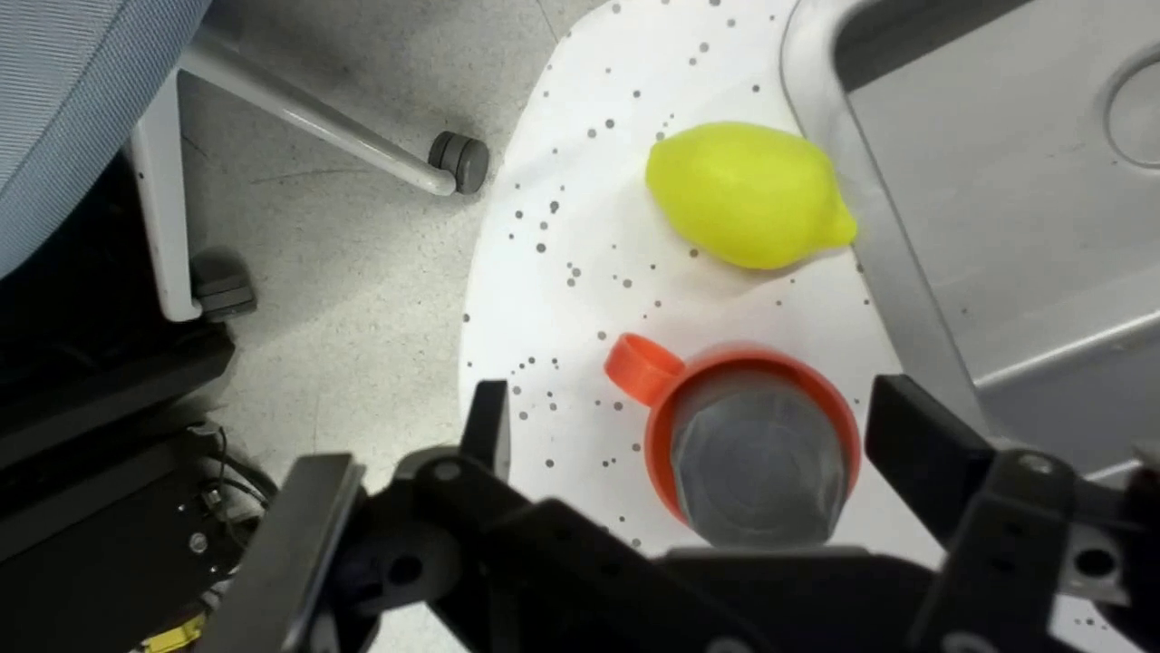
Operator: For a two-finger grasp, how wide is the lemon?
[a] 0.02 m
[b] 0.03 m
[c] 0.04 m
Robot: c
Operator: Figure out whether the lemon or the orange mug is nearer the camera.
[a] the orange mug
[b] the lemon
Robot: b
